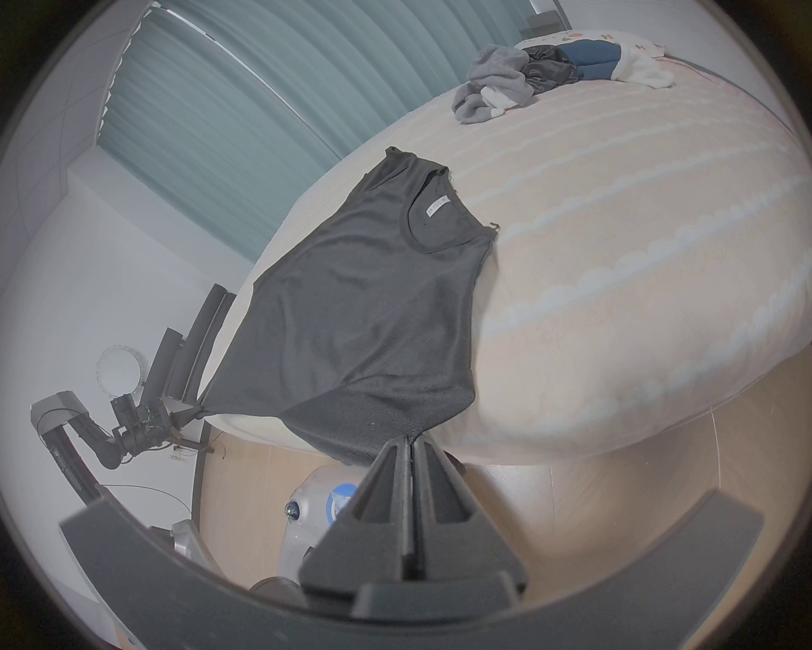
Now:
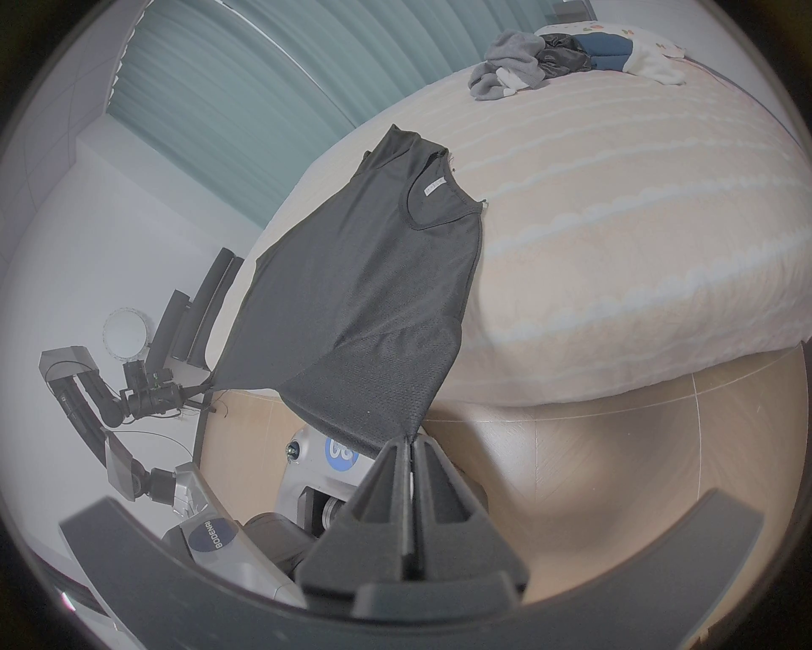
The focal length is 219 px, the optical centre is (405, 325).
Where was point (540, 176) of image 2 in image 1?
[554, 214]
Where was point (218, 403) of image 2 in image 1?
[215, 443]
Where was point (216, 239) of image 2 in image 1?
[208, 276]
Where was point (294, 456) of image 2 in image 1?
[295, 517]
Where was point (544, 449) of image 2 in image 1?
[561, 489]
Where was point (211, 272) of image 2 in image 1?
[204, 309]
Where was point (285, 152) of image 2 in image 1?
[273, 187]
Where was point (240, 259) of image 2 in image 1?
[232, 295]
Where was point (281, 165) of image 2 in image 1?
[270, 199]
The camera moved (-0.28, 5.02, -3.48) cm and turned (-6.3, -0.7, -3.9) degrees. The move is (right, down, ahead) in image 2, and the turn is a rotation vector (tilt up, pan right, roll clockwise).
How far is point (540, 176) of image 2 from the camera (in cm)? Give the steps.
In image 1: (554, 214)
Lens distortion: too large to triangulate
Depth: about 17.4 cm
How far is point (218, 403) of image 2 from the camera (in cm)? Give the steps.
In image 1: (215, 443)
Lens distortion: too large to triangulate
Depth: about 162.6 cm
